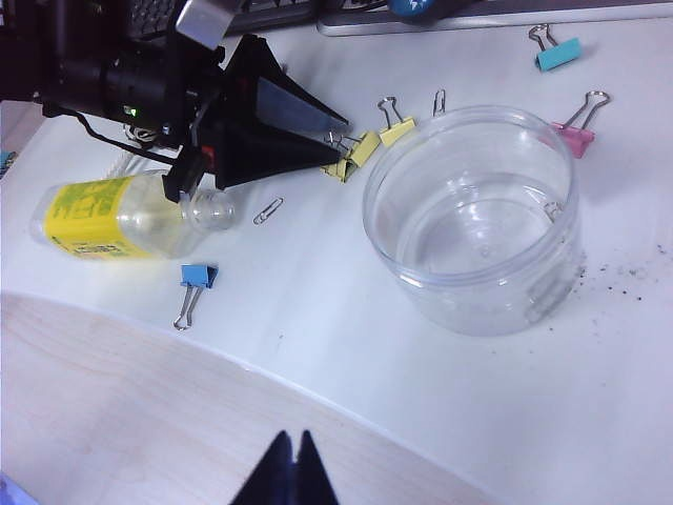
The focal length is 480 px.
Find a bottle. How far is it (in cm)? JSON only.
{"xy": [108, 218], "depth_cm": 34.7}
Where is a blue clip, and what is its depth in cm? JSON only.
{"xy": [566, 52], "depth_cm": 30.6}
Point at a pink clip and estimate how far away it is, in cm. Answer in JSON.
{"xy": [578, 139], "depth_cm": 27.6}
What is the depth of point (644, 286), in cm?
23.1
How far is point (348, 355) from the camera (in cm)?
27.8
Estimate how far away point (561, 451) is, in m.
0.21
